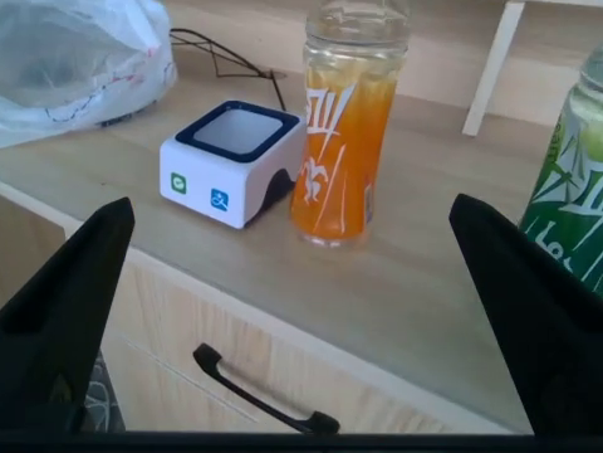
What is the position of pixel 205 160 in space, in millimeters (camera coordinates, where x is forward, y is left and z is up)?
(333, 80, 54)

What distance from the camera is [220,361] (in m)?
0.349

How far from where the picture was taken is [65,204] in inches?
14.29

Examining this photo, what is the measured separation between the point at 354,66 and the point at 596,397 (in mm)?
211

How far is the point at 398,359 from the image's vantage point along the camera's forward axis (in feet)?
0.859

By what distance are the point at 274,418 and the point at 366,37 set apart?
0.305m

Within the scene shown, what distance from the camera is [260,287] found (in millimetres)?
299

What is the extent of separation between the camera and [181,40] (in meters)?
0.787

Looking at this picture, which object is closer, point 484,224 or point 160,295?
point 484,224

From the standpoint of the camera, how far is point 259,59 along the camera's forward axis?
0.750 meters

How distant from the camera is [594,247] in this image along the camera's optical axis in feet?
0.692

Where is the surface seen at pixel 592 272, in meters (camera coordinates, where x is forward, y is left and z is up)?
(0.220, -0.145, -0.023)

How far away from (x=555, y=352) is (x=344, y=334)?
19.7 cm

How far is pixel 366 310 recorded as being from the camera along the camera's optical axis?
0.291 metres

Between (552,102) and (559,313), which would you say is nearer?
(559,313)

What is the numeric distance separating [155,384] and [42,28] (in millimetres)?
527

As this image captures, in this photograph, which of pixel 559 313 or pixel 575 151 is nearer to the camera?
pixel 559 313

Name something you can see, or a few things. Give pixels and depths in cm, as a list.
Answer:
- white plastic shopping bag [34, 63]: 58.6 cm
- orange drink bottle [344, 127]: 26.8 cm
- small white scanner box [229, 164]: 32.5 cm
